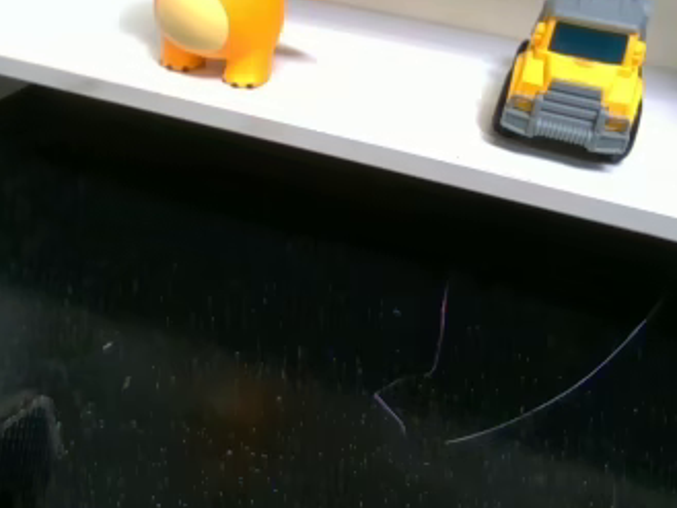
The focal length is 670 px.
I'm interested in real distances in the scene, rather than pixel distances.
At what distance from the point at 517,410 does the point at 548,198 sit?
0.096 metres

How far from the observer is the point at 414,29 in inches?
17.38

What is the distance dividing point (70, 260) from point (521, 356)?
24.2 cm

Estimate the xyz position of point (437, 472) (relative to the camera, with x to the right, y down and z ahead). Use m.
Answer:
(0.040, 0.088, 0.271)

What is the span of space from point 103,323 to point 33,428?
240 mm

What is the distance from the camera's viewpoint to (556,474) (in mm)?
276

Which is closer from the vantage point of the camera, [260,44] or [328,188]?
[260,44]

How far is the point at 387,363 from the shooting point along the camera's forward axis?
1.050 ft

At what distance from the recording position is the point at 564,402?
30.9 centimetres

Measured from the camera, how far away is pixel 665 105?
378 mm

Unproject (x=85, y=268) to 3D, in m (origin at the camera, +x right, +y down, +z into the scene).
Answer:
(-0.136, 0.008, 0.357)

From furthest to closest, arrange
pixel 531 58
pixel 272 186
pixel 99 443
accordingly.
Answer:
pixel 272 186
pixel 531 58
pixel 99 443

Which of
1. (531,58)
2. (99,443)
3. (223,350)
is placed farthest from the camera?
(223,350)

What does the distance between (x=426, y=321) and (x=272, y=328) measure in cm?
8.0

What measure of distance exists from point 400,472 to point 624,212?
5.69 inches

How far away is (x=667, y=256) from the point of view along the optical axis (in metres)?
0.412

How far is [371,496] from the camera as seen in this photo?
0.852ft

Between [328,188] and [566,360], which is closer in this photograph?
[566,360]

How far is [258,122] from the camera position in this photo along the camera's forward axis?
0.320 metres

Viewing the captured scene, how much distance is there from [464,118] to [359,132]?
0.199 feet

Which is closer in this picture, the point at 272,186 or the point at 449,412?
the point at 449,412

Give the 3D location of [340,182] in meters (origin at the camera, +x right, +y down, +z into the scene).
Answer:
(0.001, -0.049, 0.453)

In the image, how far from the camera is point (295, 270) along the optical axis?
372mm
